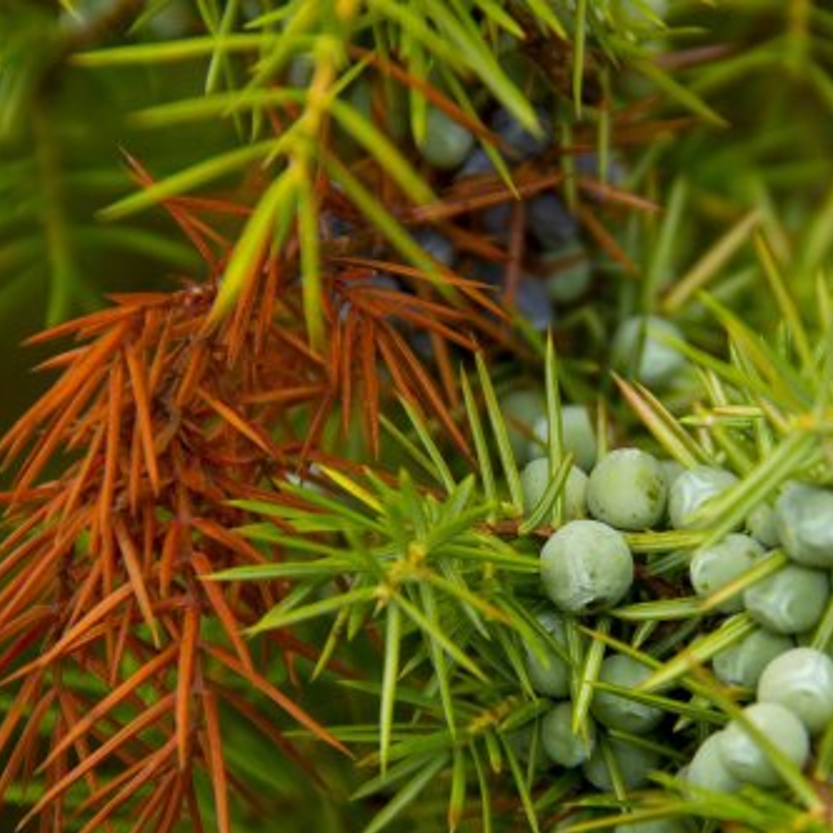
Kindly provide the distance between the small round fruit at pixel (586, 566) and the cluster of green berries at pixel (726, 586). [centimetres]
As the crow flies, the small round fruit at pixel (586, 566) to the cluster of green berries at pixel (726, 586) is 1.1 cm.
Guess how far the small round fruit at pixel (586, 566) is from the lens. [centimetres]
The distance between the lens and the small round fruit at pixel (586, 566) is 17.6 cm.
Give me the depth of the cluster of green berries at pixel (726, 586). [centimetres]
In this image, the depth of the cluster of green berries at pixel (726, 586) is roughly 17.3 cm.
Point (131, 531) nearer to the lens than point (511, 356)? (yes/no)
yes
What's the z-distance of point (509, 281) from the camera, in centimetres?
In camera coordinates, point (509, 281) has a depth of 19.9 cm.
